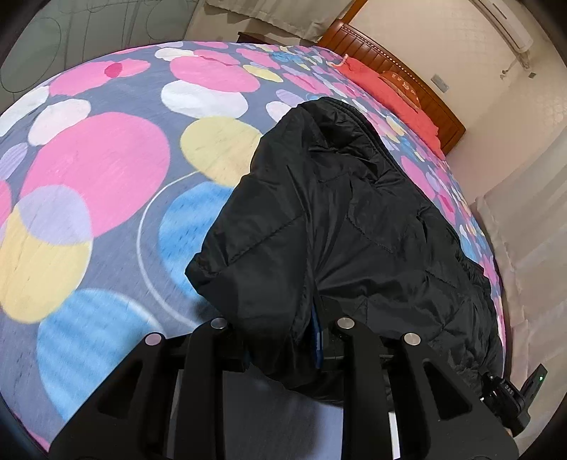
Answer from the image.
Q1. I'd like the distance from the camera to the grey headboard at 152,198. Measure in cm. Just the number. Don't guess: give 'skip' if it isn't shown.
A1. skip

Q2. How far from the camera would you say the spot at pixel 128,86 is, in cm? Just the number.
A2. 18.0

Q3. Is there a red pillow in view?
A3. yes

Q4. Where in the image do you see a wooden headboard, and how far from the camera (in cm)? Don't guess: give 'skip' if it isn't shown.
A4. 400,67, 119.7cm

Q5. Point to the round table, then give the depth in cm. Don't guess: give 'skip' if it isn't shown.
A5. skip

